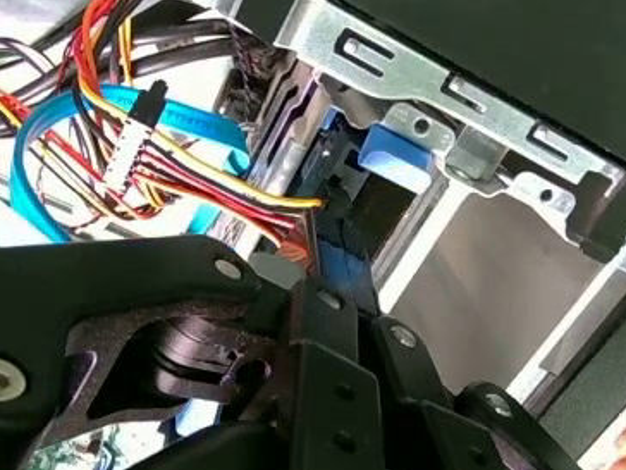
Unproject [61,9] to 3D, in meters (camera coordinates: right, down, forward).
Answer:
(-0.105, -0.094, 0.286)

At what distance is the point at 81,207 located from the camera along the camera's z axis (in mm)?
304

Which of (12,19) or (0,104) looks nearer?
(0,104)

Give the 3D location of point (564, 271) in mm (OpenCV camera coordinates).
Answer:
(75, 11, 208)

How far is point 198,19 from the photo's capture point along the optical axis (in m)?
0.230

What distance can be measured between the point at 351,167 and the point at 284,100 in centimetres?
7.1

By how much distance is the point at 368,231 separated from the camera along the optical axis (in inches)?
6.75

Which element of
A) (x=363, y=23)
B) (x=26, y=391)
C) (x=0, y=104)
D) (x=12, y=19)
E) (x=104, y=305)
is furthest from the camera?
(x=12, y=19)

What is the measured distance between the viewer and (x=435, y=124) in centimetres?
15.8

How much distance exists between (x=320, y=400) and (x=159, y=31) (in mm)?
171

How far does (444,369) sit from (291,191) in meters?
0.120

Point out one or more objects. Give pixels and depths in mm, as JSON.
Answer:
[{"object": "blue bracket", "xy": [386, 148], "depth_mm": 156}]

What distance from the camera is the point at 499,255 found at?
0.256 metres

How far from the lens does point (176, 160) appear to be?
6.05 inches

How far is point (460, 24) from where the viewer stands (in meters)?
0.136

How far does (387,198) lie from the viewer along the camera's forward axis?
16.9cm

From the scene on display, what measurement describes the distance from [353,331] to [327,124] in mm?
67

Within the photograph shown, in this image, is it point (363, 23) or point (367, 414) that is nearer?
point (367, 414)
